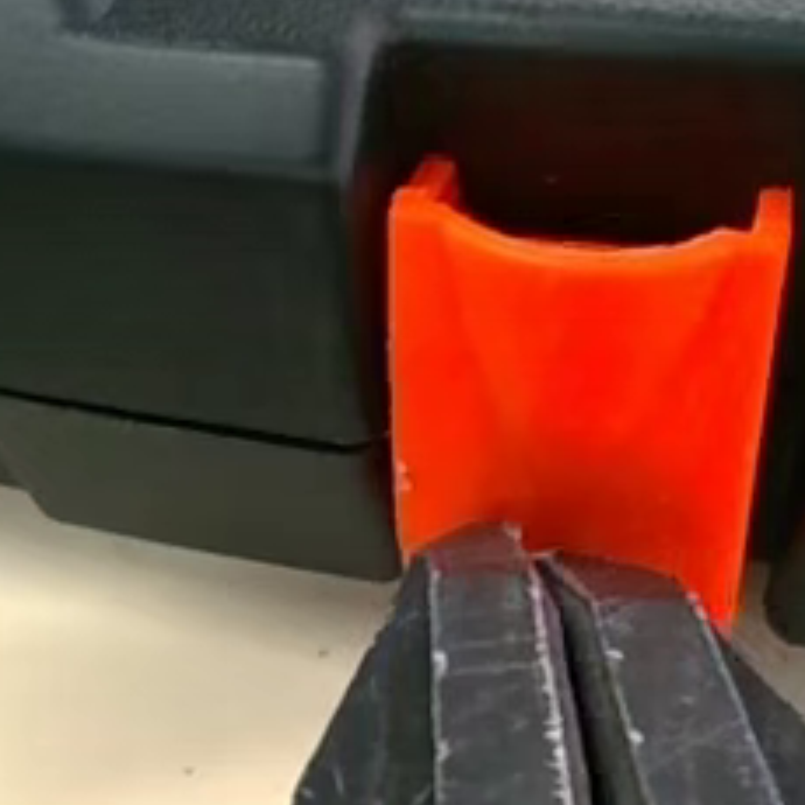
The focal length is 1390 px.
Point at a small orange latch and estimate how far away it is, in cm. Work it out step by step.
Pixel: (579, 390)
Edges: (394, 354), (765, 408)
Span in the image = √((765 − 394)² + (408 − 354)²) = 375 px
Physical span ≈ 2.6 cm
Depth = focal length × physical span / span in the image = 1390 × 2.6 / 375 = 9.6 cm
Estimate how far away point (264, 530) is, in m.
0.127
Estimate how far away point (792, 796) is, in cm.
6.7
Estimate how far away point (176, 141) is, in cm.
9.3
